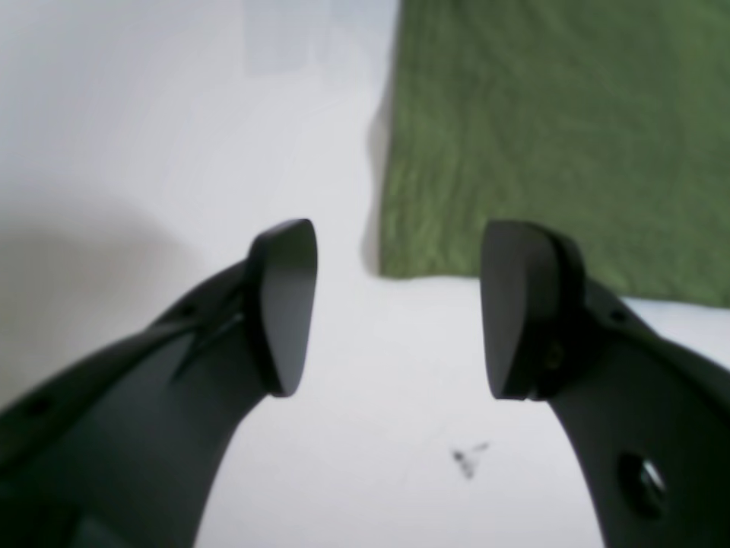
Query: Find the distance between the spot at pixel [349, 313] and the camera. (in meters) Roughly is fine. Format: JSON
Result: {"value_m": 0.20}
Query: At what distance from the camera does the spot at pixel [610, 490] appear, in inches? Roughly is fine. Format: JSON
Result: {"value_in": 3}
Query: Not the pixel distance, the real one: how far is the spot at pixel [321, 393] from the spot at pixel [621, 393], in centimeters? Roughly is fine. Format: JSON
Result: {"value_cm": 14}
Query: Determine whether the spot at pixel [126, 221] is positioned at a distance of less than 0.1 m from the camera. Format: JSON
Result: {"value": false}
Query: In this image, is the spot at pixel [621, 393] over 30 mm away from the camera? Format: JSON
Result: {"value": true}
